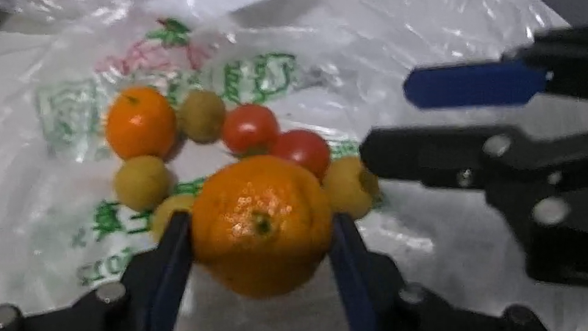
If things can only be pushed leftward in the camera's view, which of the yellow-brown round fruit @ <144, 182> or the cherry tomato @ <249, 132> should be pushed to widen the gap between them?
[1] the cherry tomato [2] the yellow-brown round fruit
2
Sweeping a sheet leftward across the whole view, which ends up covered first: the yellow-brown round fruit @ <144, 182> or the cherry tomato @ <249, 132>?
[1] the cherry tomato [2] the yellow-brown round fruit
1
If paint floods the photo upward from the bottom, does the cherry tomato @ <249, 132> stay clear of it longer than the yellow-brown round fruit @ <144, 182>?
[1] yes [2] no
1
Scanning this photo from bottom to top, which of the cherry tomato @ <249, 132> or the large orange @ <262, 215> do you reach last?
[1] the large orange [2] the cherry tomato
2
